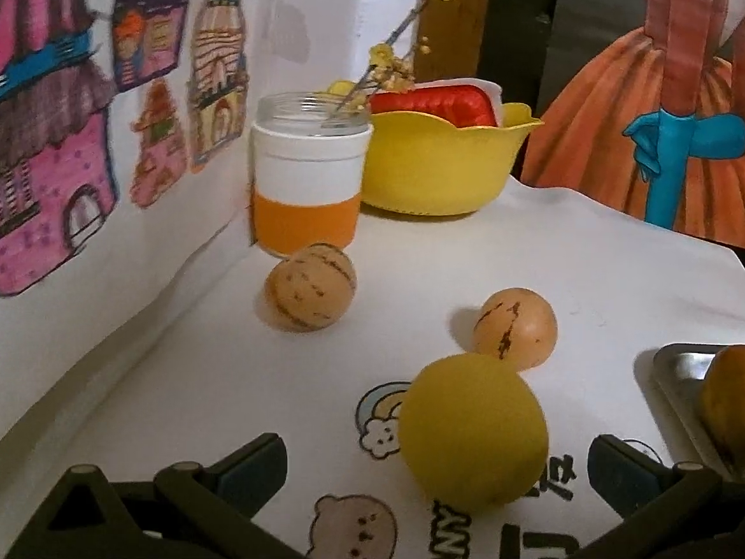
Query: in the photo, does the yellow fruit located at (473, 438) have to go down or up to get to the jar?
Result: up
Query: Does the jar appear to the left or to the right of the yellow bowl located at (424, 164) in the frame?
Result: left
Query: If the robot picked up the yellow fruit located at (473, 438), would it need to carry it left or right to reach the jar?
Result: left
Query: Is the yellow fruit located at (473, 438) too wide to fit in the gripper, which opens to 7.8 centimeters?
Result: no
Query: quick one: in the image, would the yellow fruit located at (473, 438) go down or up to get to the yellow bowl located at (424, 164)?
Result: up
